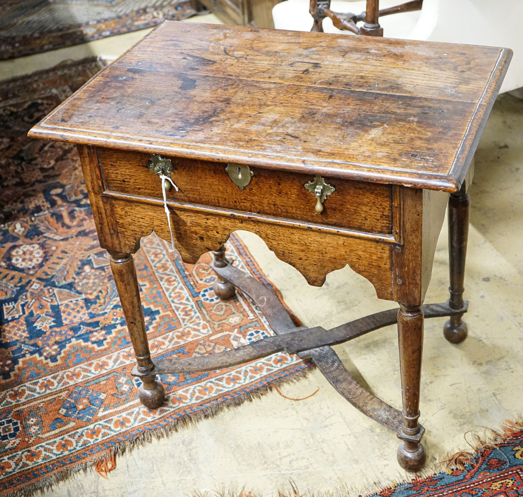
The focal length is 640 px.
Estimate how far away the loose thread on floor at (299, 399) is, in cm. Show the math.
Opposite edges: (270, 385), (319, 389)
True span: about 14.9 cm
Span in the image = sqrt((319 - 270)^2 + (389 - 385)^2) = 49 px
Distance = focal length * true span / span in the image = 640 * 14.9 / 49 = 194.6 cm
